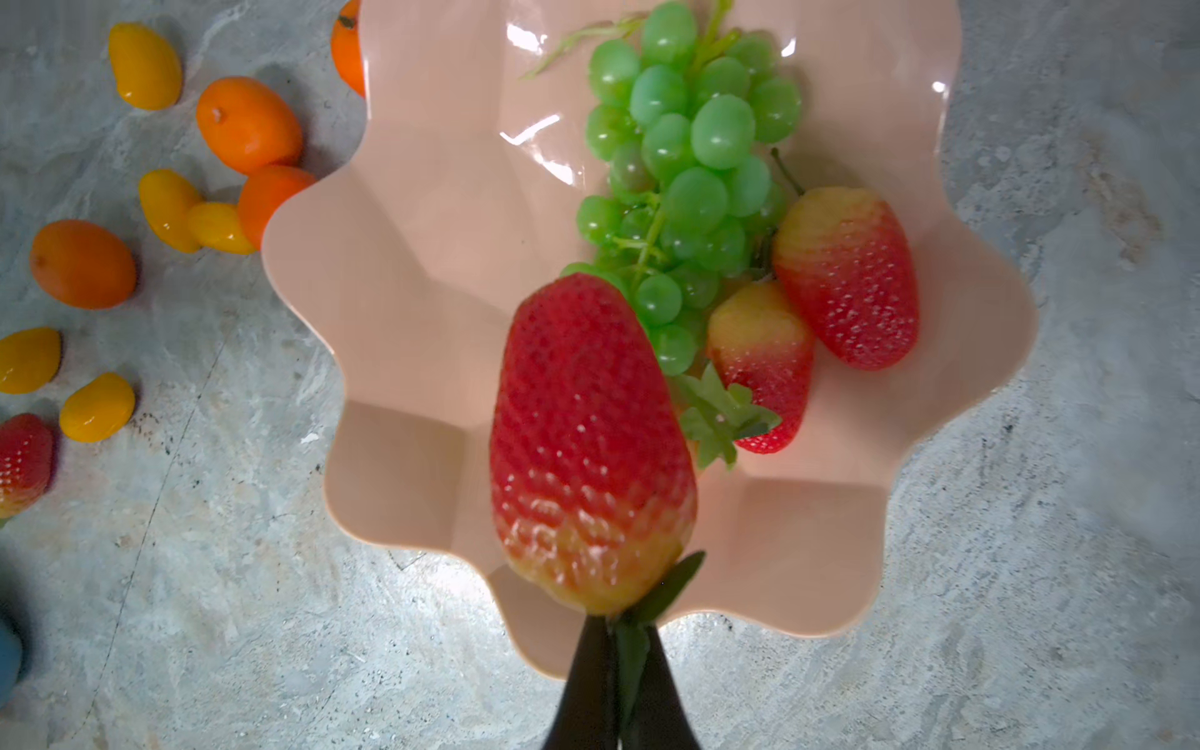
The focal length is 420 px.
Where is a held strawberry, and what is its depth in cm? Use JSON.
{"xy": [588, 441], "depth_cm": 7.5}
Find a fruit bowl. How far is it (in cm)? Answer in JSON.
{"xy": [422, 260], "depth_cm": 19.0}
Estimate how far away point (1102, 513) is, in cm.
18.3
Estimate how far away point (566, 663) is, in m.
0.147
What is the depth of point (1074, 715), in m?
0.188
